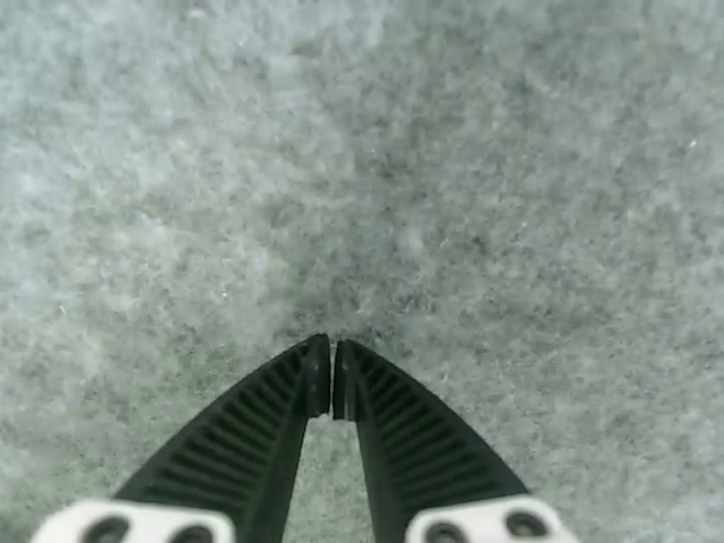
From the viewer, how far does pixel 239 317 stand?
12.6 centimetres

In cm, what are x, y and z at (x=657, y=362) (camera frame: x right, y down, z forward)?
(7.3, 2.3, 12.5)

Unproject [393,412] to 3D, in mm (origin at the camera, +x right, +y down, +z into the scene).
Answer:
(7, 28, 100)

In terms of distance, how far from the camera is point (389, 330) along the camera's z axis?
0.13m

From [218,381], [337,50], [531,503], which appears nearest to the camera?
[531,503]

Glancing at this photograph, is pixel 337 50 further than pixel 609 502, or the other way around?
pixel 609 502

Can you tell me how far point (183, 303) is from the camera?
0.12 metres

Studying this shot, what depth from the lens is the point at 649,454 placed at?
0.13m

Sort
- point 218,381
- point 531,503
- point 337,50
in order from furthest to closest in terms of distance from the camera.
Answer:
point 218,381
point 337,50
point 531,503

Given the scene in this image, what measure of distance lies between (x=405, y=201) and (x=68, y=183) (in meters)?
0.08

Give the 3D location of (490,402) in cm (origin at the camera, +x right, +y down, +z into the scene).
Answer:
(3.4, 3.4, 13.0)

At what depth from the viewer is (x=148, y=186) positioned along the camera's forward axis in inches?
4.66

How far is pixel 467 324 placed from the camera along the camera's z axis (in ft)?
0.41

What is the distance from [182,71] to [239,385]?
68mm

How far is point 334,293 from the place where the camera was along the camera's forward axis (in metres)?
0.12

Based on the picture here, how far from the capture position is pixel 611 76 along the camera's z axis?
110 millimetres

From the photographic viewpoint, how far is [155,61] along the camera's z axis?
11.1 cm

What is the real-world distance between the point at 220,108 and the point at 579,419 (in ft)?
0.38

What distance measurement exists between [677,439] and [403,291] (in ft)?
0.26

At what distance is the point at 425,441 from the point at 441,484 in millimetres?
10

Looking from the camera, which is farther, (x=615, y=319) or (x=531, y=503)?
(x=615, y=319)

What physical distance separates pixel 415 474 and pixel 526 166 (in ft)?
0.23
